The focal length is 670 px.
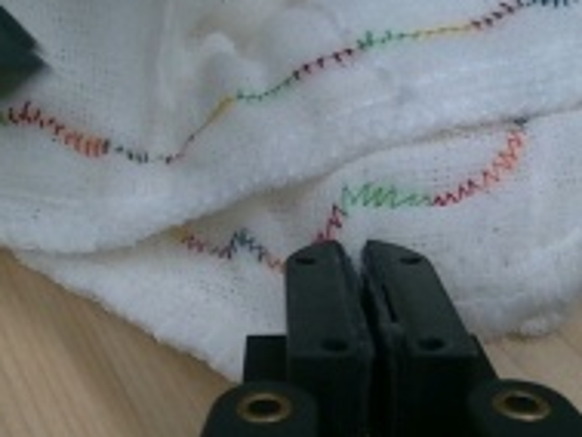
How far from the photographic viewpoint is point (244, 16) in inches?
6.30

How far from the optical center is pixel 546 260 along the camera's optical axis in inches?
3.83

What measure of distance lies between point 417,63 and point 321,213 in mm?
30

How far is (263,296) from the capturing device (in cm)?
12.1

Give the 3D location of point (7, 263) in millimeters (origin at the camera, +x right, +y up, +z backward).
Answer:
(-62, -10, -148)

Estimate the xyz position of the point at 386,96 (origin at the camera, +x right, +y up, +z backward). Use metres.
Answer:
(0.015, 0.019, -0.107)

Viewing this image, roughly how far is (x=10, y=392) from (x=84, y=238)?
3.6 cm

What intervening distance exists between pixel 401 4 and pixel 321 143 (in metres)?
0.036

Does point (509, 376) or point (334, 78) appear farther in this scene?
point (509, 376)

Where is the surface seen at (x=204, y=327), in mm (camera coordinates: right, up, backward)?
(-16, -20, -122)

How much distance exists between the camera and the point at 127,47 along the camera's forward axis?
156 millimetres

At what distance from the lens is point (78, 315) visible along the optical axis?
0.143 meters

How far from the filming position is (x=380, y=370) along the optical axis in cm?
7.9

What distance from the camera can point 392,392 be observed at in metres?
0.073

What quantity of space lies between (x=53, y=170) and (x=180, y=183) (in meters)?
0.032

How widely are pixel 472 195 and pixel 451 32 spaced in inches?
1.30

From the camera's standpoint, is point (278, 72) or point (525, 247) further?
point (278, 72)

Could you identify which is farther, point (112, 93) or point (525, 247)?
point (112, 93)

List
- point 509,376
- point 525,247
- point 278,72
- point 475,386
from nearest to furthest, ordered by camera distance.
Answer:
point 475,386 < point 525,247 < point 278,72 < point 509,376

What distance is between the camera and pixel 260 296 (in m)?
0.121

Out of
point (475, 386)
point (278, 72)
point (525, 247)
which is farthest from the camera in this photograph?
point (278, 72)

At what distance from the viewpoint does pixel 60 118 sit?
0.149m

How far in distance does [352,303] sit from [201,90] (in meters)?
0.077
